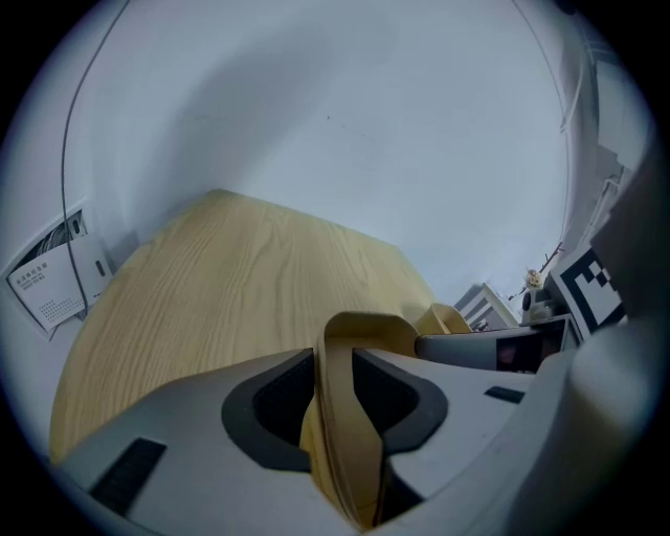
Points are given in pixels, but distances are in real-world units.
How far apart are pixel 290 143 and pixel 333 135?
10.0 cm

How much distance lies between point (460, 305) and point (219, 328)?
4.813ft

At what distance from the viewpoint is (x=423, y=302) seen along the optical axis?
13.09 inches

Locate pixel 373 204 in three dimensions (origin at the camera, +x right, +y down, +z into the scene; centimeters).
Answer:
(11.1, -18.4, 43.4)

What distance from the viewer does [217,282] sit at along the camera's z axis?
0.512ft

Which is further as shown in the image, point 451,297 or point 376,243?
point 451,297

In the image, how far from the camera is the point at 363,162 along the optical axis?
13.94 inches

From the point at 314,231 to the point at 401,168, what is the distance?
0.991 feet

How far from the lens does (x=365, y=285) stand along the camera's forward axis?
28.2 cm

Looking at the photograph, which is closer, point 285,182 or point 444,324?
point 444,324

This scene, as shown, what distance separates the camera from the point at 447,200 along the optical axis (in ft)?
1.520

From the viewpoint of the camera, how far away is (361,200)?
419 mm

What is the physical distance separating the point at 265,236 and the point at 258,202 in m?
0.148

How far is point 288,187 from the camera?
0.360m

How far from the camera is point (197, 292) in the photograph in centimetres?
13.5

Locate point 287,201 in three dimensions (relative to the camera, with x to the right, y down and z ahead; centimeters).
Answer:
(-12.3, -17.2, 38.2)

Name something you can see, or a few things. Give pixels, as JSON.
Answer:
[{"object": "layered wall", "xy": [350, 419]}]
